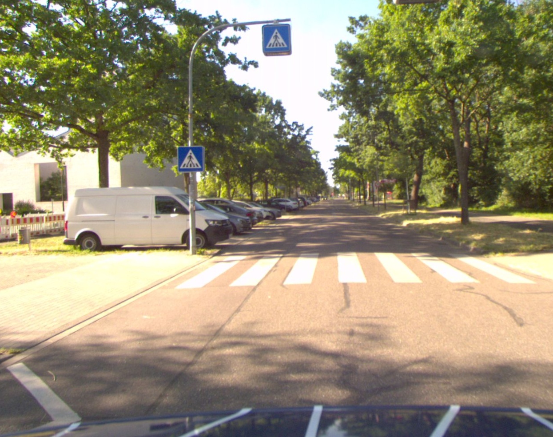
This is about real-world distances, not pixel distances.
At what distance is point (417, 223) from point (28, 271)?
17780 millimetres

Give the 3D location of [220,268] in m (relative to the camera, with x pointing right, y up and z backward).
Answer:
(-1.31, -1.25, -10.38)

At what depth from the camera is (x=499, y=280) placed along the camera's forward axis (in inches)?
301

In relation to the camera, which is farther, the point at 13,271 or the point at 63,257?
the point at 63,257

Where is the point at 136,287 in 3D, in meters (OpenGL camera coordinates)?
(-2.79, -1.38, -8.69)

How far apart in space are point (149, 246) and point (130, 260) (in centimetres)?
118

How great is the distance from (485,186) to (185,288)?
33941mm

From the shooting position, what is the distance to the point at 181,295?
25.3 ft

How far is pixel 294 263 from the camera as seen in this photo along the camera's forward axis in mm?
10447

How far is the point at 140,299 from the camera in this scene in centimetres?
763

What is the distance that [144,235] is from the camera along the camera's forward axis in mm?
13205

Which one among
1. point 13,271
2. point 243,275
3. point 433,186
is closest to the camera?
point 243,275

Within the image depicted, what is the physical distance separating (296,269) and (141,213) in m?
6.07

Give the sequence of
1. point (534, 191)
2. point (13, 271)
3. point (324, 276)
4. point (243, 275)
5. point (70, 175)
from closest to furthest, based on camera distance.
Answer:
point (324, 276) < point (243, 275) < point (13, 271) < point (534, 191) < point (70, 175)

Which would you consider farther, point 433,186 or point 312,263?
point 433,186

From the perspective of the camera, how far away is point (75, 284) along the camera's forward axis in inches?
363

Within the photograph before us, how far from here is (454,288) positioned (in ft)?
23.0

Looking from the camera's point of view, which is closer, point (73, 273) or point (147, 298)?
point (147, 298)

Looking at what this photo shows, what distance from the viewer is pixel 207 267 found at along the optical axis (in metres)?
10.8

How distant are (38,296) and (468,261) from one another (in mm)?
9643

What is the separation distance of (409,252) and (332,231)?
23.7 feet

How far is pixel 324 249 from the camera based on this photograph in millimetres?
12683

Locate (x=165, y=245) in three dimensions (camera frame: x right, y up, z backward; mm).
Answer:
(-3356, -815, -13150)
